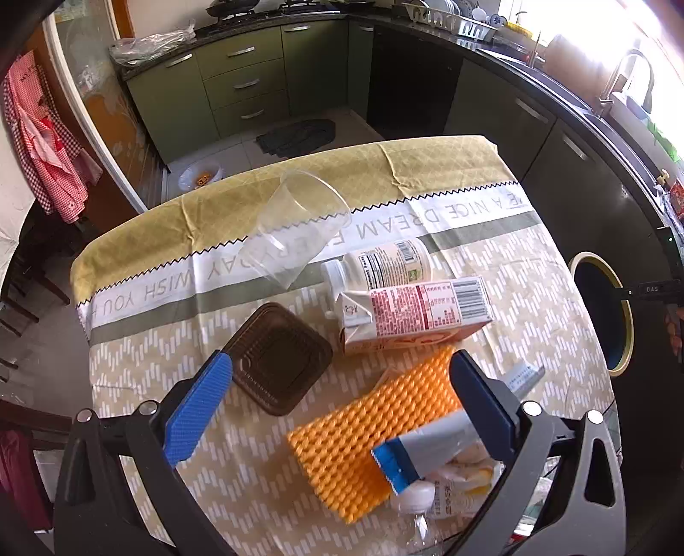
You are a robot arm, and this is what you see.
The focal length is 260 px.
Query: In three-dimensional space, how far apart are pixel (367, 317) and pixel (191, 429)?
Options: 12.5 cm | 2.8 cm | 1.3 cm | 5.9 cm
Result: 12.5 cm
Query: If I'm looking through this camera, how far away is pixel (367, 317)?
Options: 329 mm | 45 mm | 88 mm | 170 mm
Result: 170 mm
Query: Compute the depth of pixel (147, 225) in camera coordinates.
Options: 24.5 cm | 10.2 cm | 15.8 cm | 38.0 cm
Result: 24.5 cm
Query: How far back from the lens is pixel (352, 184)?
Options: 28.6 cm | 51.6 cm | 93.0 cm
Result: 28.6 cm
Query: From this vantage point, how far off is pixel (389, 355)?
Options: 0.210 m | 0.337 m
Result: 0.210 m
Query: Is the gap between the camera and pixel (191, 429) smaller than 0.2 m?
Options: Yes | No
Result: Yes
